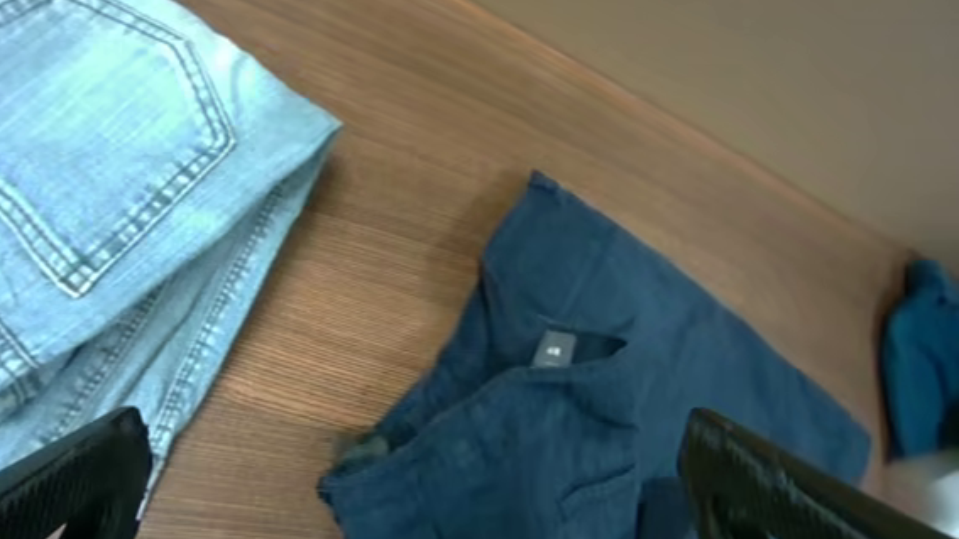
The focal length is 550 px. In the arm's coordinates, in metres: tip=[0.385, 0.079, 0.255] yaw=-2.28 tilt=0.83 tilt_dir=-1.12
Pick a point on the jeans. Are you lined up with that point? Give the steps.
Jeans: at (100, 152)
Where the gripper would land if lowered vertically: (236, 412)
Gap right in the image ≈ -0.086 m
Gap up in the image ≈ 0.121 m
Image right, in the arm's axes = (cos(yaw), sin(yaw)) = (cos(-2.28), sin(-2.28)) = (-0.651, -0.759)
Image up, in the arm's axes = (-sin(yaw), cos(yaw)) = (0.759, -0.651)
Move = gap right × image right + gap up × image up = -0.086 × (-0.651, -0.759) + 0.121 × (0.759, -0.651) = (0.148, -0.013) m
New position = tip + move = (0.385, 0.079) + (0.148, -0.013) = (0.533, 0.066) m
Distance to move = √(0.148² + (-0.013)²) = 0.149 m
Lined up (within 0.02 m)? 0.149 ≥ 0.02, so no
